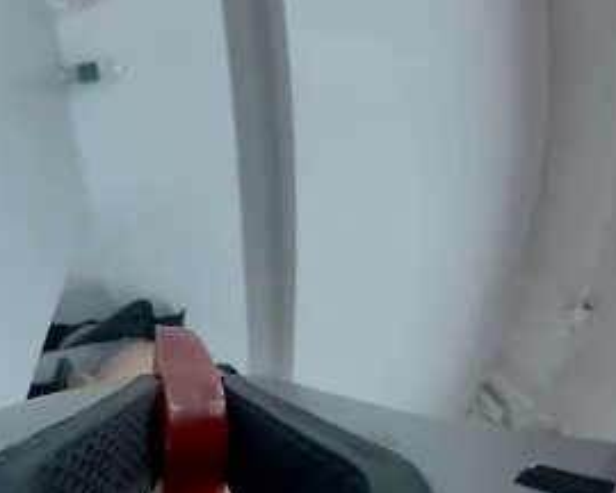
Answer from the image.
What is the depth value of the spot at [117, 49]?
86.7 cm.
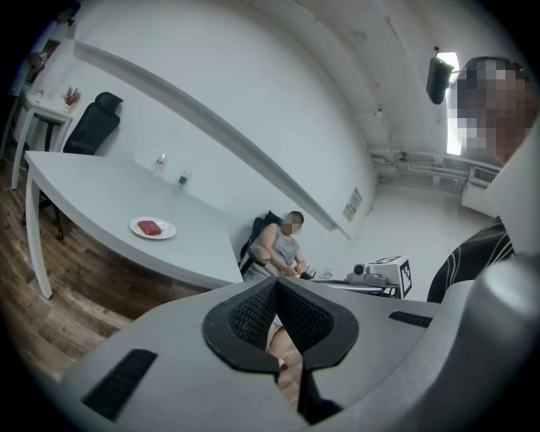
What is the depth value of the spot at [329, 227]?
220.3 cm.
